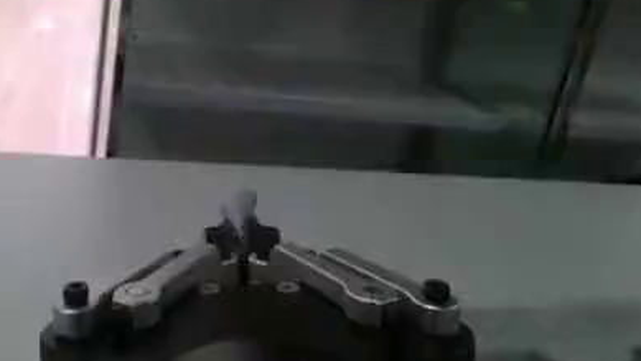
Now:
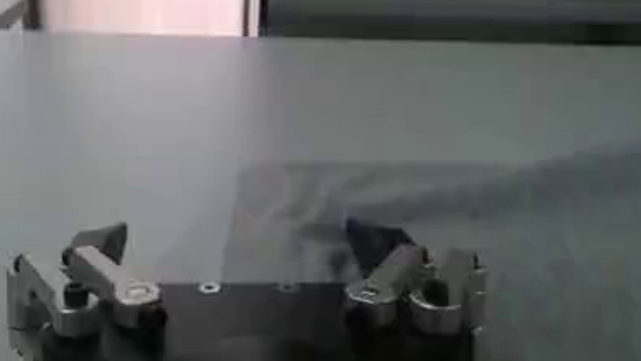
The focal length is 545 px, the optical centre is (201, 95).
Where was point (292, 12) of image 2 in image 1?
[148, 103]
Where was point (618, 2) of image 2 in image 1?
[435, 109]
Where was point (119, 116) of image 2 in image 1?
out of view
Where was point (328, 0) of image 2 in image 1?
[183, 91]
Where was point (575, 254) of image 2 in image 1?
out of view
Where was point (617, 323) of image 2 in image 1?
out of view
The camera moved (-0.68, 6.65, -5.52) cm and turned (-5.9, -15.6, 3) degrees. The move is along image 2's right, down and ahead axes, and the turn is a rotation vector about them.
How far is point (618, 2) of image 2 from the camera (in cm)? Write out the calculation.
Same point in image 1: (435, 109)
Lens distortion: small
With the camera's turn undone = (435, 109) rotated by (5.9, 15.6, -3) degrees = (640, 31)
Disparity in y = 31 − 2 = 29 px
Pixels from centre = 31 − 95 = -64 px
Depth = (focal length × move down − pixels from centre × move ahead) ÷ disparity = (545 × 6.65 − (-64) × (-5.52)) ÷ 29 = (3624.25 − 353.28) ÷ 29 = 3270.97 ÷ 29 = 112.8 cm
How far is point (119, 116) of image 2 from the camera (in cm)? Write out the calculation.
Same point in image 1: out of view, so can't triangulate
Estimated depth ≈ 40.7 cm
